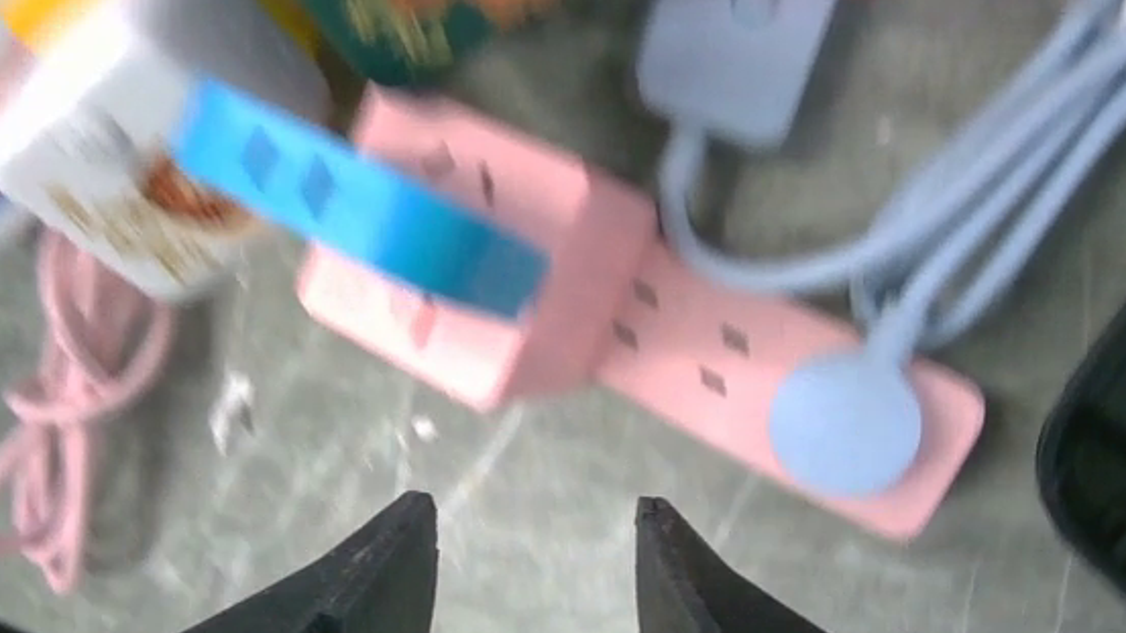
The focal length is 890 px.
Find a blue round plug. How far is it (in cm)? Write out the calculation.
Pixel: (846, 408)
Endpoints: (770, 425), (921, 425)
Size in the image = 921 − 770 = 151 px
Physical size ≈ 3.5 cm
Distance from the camera = focal length × physical size ÷ size in the image = 890 × 3.5 ÷ 151 = 20.6 cm
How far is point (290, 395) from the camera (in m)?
0.323
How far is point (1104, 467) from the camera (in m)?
0.220
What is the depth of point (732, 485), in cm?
26.8
